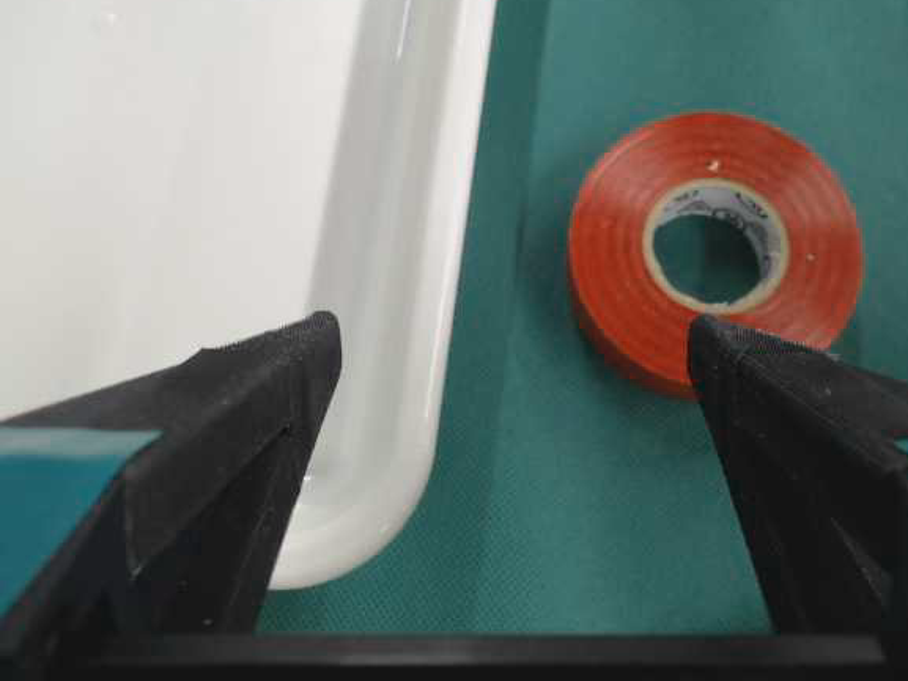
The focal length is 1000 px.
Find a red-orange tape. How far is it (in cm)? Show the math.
Position in the image: (732, 169)
Endpoints: (575, 297), (846, 195)
Size in the image = √((846 − 575)² + (297 − 195)²) = 290 px
True size ≈ 7.5 cm
Distance = focal length × true size ÷ size in the image = 1000 × 7.5 ÷ 290 = 25.9 cm
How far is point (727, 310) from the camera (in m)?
0.25
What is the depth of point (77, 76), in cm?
28.0
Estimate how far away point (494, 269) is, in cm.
26.7
